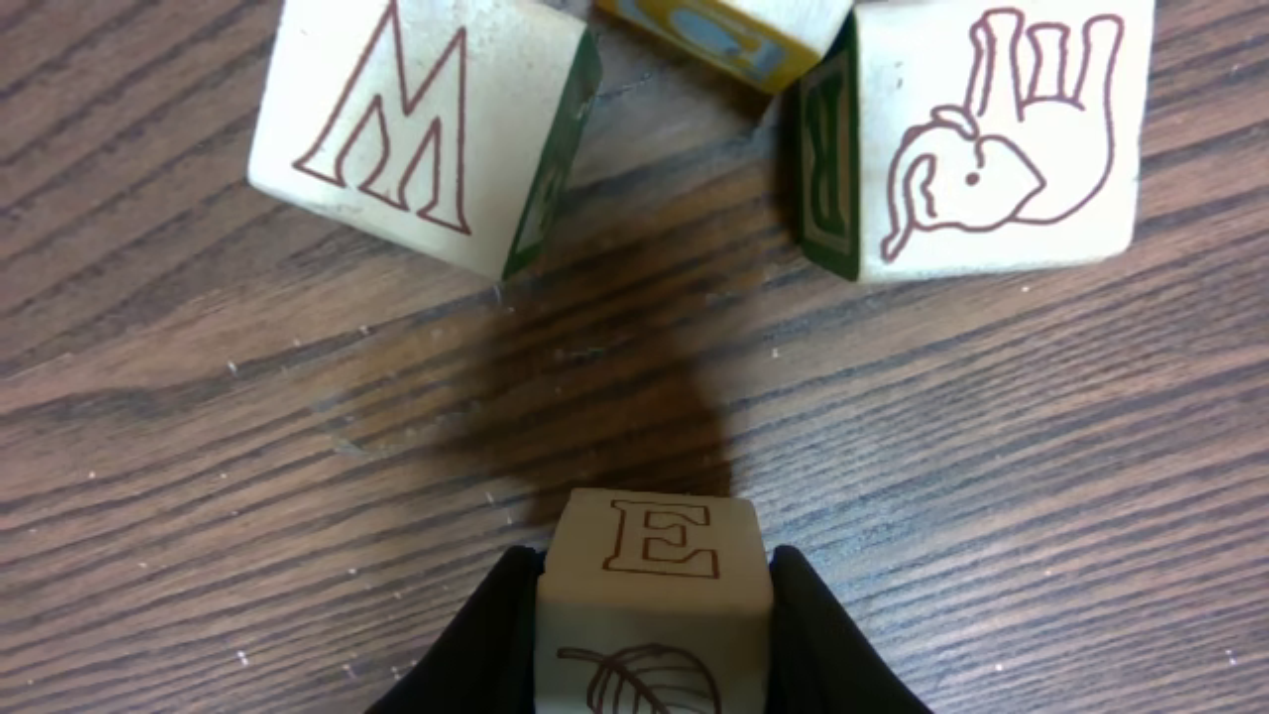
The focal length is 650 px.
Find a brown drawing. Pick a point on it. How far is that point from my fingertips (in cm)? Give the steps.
Where the fingertips would meet: at (630, 586), depth ≈ 9.5 cm
Brown drawing: at (1006, 161), depth ≈ 6.9 cm
Ahead = object depth − fingertip depth = 6.9 − 9.5 = -2.6 cm
Right of the fingertips ≈ 4.1 cm
Down from the fingertips ≈ -5.5 cm
Distance = √(ahead² + right² + down²) = √((-2.6)² + 4.1² + (-5.5)²) = 7.3 cm
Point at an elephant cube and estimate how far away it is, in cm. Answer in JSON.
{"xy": [972, 118], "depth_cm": 6.8}
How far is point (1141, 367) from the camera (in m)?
0.105
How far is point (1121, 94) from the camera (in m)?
0.067
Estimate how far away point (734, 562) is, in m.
0.088
